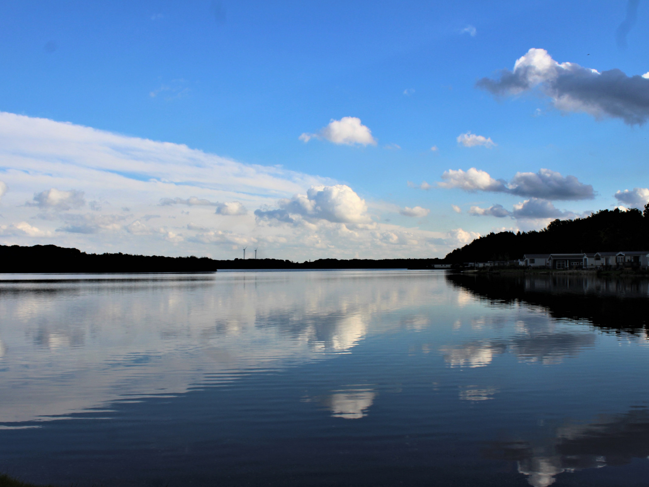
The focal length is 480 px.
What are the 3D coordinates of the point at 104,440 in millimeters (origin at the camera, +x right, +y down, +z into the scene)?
(-4479, 4025, 9671)

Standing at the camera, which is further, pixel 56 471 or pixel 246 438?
pixel 246 438

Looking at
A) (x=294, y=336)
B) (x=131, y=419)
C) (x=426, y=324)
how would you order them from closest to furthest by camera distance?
(x=131, y=419), (x=294, y=336), (x=426, y=324)

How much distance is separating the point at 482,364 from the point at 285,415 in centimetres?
869

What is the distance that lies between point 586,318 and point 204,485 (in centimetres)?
2948

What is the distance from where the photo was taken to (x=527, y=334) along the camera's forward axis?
2406 centimetres

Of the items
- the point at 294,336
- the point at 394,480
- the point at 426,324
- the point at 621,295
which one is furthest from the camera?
the point at 621,295

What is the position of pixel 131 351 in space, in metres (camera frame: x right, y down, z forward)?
(-8.12, 4.55, 19.99)

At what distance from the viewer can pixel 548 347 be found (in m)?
20.3

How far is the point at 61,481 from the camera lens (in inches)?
306

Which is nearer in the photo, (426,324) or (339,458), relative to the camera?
(339,458)

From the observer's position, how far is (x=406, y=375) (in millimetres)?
15359

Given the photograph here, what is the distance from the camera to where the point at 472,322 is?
2918 centimetres

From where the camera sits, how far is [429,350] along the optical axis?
19823 millimetres

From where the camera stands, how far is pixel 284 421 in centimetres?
1084

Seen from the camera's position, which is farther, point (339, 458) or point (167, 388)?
point (167, 388)

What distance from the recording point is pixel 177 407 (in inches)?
473

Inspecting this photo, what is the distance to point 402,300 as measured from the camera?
155 ft

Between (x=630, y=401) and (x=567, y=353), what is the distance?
6770mm

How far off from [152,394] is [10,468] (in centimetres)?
497

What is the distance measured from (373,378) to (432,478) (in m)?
7.12

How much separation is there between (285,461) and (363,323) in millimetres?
20811

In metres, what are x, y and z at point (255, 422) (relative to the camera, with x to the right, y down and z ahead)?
(-1.55, 4.05, 10.77)
